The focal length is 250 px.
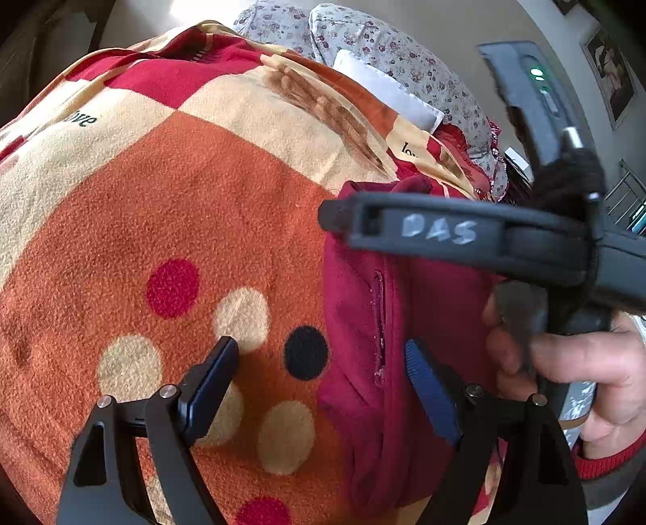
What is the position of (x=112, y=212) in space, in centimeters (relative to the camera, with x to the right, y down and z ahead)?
(-11.4, -3.3, 9.7)

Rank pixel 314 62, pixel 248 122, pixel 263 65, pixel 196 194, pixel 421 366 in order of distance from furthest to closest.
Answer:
1. pixel 314 62
2. pixel 263 65
3. pixel 248 122
4. pixel 196 194
5. pixel 421 366

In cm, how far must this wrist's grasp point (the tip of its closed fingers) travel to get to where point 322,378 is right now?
2.5

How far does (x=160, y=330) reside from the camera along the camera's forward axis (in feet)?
0.315

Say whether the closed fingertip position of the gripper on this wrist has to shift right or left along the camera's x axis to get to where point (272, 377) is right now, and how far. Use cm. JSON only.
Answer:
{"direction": "left", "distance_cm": 2.5}

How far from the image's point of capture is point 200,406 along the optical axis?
0.068 meters

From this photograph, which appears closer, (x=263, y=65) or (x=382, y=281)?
(x=382, y=281)

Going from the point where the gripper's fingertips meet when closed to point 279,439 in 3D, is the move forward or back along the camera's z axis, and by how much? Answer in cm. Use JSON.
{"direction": "back", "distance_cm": 3.0}

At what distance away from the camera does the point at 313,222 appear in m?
0.174

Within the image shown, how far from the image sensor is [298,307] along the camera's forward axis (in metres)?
0.146

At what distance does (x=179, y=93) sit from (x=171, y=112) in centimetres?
2.6

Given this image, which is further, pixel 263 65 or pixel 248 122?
pixel 263 65

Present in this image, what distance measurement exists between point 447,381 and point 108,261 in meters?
0.160

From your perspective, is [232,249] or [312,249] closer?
[232,249]

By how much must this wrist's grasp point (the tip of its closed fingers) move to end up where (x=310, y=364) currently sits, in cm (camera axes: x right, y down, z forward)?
(-0.6, 1.7, 0.2)

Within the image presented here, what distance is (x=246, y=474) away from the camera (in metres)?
0.082

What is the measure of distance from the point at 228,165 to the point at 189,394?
0.143m

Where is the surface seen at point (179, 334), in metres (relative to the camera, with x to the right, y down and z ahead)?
(-0.067, 0.029, 0.101)

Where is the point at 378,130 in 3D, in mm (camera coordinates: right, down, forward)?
(104, -258, 394)

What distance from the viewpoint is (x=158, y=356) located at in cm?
9.0

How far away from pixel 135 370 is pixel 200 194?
10.8cm

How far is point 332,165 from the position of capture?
0.618 ft

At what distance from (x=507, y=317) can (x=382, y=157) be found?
0.287m

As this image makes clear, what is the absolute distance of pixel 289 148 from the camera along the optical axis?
17.5cm

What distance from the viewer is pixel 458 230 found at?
0.063 meters

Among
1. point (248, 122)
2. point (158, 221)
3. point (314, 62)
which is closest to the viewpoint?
point (158, 221)

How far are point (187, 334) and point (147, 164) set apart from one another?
0.111 meters
